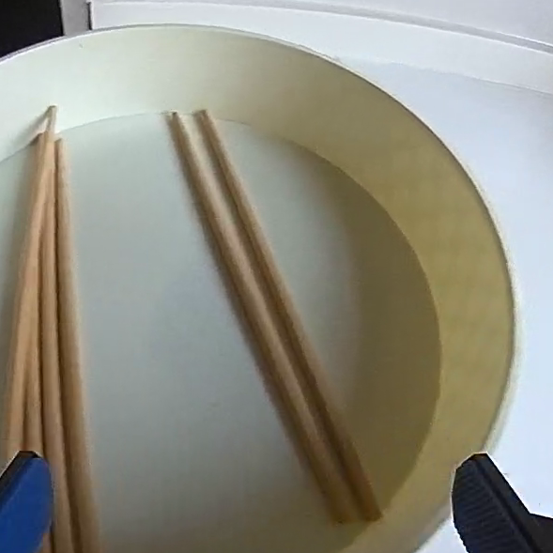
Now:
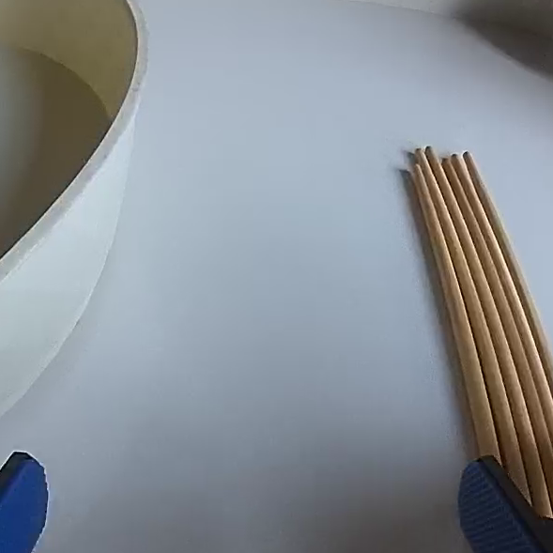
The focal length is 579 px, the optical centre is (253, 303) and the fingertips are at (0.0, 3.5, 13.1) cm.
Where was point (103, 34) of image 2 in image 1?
[381, 141]
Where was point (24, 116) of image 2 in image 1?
[321, 209]
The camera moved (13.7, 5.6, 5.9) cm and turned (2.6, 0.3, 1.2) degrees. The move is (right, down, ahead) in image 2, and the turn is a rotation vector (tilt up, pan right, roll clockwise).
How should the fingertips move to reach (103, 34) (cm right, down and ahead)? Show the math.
In image 1: (381, 141)
Lens distortion: too large to triangulate
Estimated depth ≈ 22.1 cm
Right of the camera ≈ -6.4 cm
Down from the camera ≈ -11.5 cm
Offset = (right, down, depth) - fingertips = (-6.4, -11.5, 22.1) - (0.0, 3.5, 13.1) = (-6.4, -15.0, 9.0) cm
Between the fingers? no
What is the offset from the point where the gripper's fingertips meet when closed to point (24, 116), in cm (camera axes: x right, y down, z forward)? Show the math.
In image 1: (321, 209)
Lens distortion: too large to triangulate
Estimated depth ≈ 23.6 cm
Right of the camera ≈ -10.3 cm
Down from the camera ≈ -8.4 cm
Offset = (right, down, depth) - fingertips = (-10.3, -8.4, 23.6) - (0.0, 3.5, 13.1) = (-10.3, -11.9, 10.5) cm
Between the fingers? no
